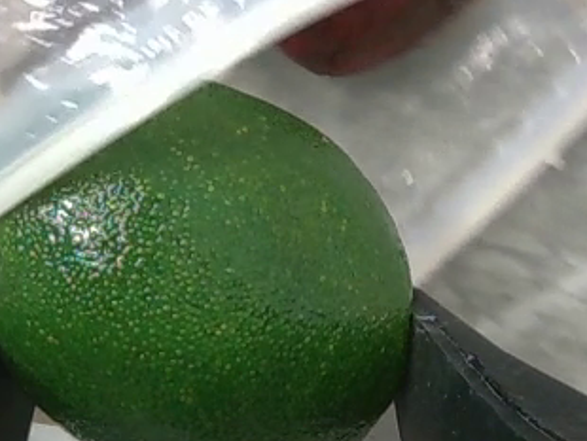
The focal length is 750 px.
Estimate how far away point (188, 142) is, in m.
0.111
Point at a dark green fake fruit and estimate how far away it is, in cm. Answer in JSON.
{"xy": [199, 282], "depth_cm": 10.4}
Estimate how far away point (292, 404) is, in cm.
11.0
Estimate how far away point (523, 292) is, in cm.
22.1
